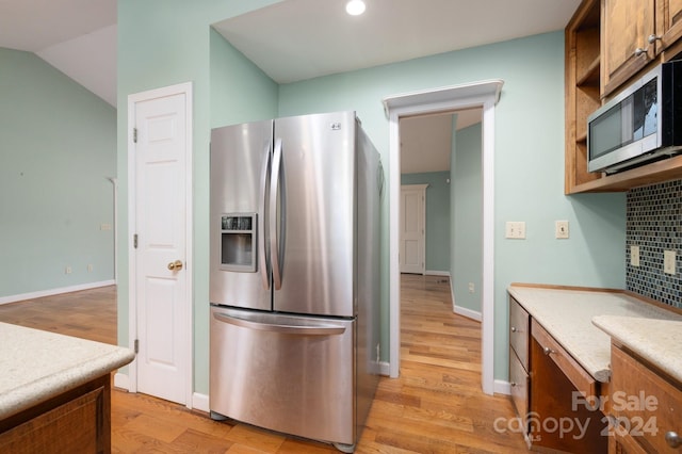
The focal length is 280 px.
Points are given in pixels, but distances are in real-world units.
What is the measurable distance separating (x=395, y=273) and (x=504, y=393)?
3.81 ft

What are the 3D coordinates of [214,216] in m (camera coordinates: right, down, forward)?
(-0.80, -0.06, 1.76)

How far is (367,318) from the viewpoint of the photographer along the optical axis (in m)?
1.84

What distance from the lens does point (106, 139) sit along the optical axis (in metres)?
5.64

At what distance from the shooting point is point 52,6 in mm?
3061

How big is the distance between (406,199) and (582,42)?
546cm

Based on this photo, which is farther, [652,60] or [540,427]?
[540,427]

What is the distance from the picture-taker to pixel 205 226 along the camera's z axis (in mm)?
1895

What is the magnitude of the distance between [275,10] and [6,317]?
5.21 metres

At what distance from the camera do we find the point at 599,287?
6.07 feet

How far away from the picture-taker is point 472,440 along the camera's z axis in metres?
1.60

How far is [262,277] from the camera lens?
5.22 ft

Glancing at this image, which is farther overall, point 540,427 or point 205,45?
point 205,45

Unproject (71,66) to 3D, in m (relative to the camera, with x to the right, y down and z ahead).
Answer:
(-4.59, -2.74, 4.71)

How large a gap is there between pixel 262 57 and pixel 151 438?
2.75 meters

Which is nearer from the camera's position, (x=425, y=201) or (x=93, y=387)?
(x=93, y=387)

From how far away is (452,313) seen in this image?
3969 millimetres

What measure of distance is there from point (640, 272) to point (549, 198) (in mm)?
645

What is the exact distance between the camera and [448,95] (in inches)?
82.0

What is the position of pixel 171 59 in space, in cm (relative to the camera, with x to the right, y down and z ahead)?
(-122, -121, 199)

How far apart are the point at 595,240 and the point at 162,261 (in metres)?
3.01

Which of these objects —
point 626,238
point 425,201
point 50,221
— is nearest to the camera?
point 626,238

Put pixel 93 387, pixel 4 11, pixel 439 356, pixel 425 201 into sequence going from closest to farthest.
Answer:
pixel 93 387 → pixel 439 356 → pixel 4 11 → pixel 425 201
